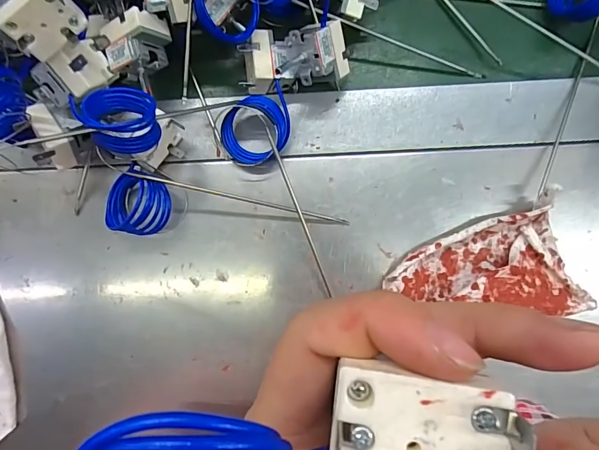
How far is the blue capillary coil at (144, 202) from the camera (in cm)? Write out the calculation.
Opposite edges: (105, 205), (172, 205)
Physical size ≈ 4.7 cm
Size in the image = 172 - 105 = 67 px
Focal length ≈ 400 px
Distance from the camera = focal length * physical size / size in the image = 400 * 4.7 / 67 = 28.1 cm
